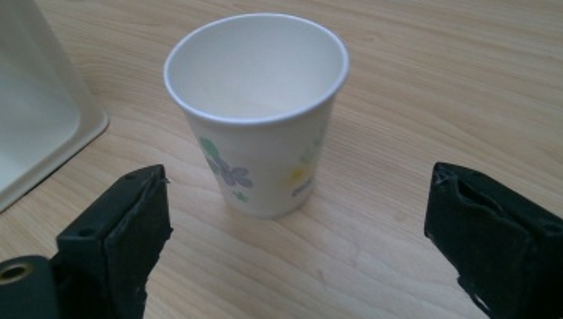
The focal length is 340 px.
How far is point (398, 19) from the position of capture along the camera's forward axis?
301mm

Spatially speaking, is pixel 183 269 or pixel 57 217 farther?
pixel 57 217

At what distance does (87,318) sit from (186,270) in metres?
0.103

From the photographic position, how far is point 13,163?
0.647 ft

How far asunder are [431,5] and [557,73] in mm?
119

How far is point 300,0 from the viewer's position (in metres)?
0.329

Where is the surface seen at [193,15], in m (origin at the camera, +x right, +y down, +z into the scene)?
(-0.084, -0.138, 0.322)

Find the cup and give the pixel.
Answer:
(262,111)

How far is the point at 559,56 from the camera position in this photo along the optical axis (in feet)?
0.859

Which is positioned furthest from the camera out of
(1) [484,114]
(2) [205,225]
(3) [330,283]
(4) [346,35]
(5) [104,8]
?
(5) [104,8]

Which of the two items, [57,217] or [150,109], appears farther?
[150,109]

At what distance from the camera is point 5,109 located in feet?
0.744

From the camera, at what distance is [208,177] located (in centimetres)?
20.0

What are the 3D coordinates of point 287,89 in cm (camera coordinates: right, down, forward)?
(0.3, -3.5, 16.9)

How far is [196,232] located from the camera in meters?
0.178

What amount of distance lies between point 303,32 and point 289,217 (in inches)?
3.62

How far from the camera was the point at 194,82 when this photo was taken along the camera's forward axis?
0.149 meters
